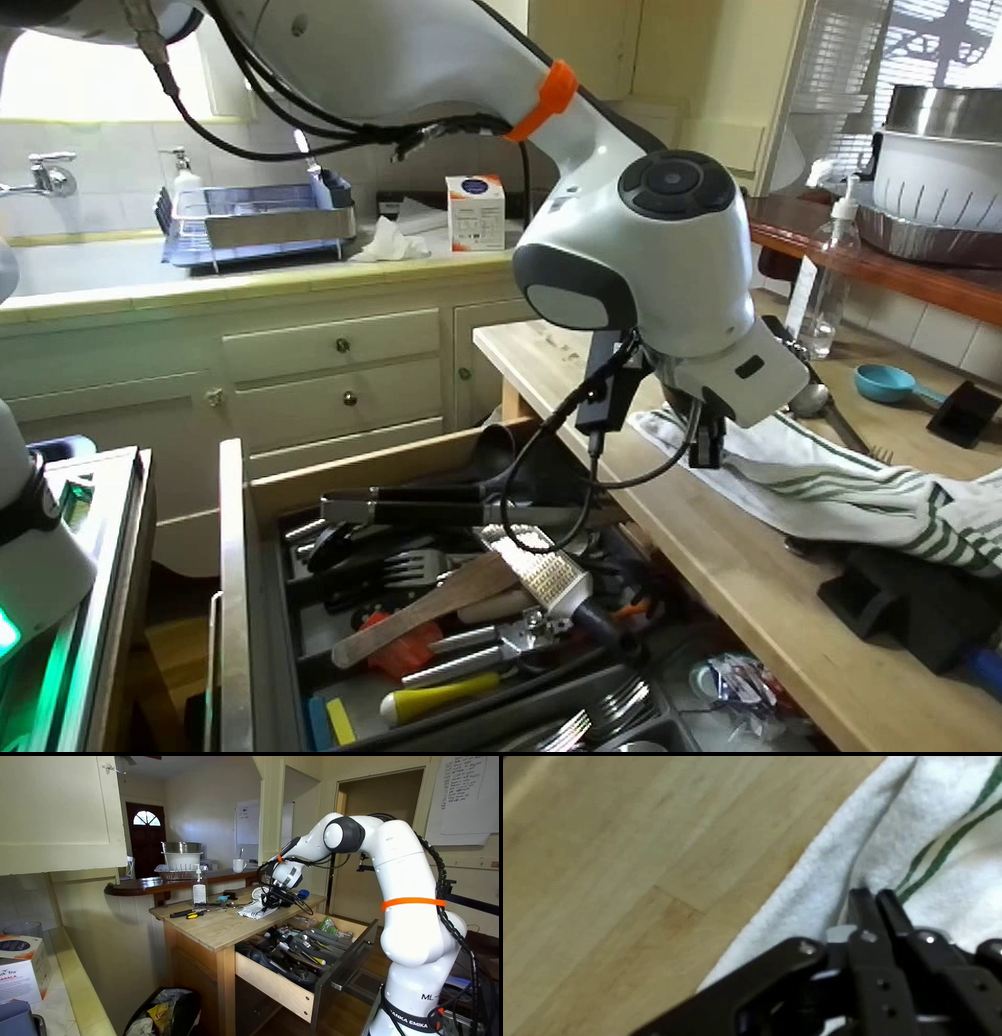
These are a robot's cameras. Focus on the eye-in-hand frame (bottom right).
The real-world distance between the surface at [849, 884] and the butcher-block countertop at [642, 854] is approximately eight centimetres.
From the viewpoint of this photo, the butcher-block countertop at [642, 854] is thirteen centimetres away.
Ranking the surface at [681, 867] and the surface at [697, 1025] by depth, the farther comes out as the surface at [681, 867].
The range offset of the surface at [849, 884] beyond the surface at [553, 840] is five centimetres.
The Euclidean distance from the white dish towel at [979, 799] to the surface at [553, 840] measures fourteen centimetres.
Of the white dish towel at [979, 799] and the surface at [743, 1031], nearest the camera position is the surface at [743, 1031].
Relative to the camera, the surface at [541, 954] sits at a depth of fourteen centimetres.
